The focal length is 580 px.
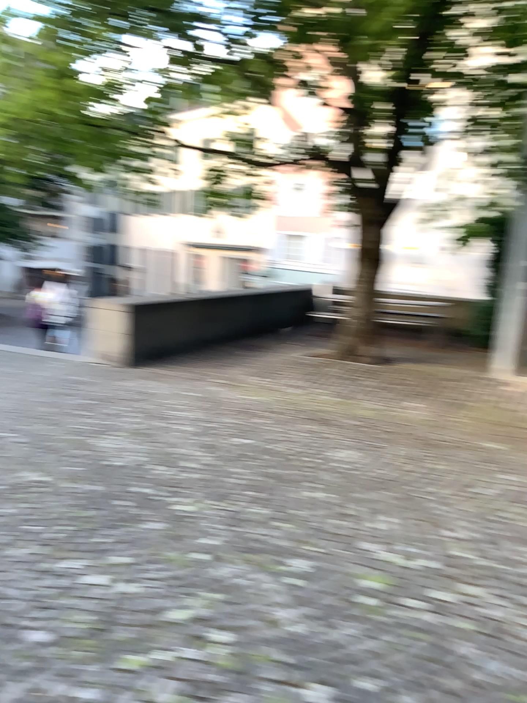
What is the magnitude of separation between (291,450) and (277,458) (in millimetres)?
220

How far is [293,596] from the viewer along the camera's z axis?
229 cm

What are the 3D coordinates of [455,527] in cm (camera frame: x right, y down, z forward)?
(98, 93, 296)

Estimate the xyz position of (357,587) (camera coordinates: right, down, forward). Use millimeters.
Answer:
(383, 989, 2361)

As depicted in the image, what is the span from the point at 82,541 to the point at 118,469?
105cm

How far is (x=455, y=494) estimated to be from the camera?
11.3 ft

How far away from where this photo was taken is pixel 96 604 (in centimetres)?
221

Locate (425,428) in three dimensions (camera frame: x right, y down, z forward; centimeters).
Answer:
(138, 72, 492)

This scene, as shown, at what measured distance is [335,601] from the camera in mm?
2260

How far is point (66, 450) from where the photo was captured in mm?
4148

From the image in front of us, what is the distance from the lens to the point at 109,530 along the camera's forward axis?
2.87m

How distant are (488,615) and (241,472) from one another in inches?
74.1

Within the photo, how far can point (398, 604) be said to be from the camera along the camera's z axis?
2246 millimetres

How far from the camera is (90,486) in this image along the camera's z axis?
11.4 ft

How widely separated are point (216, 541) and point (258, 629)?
733 millimetres

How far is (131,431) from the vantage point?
4703 millimetres

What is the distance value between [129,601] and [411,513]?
1.59 metres
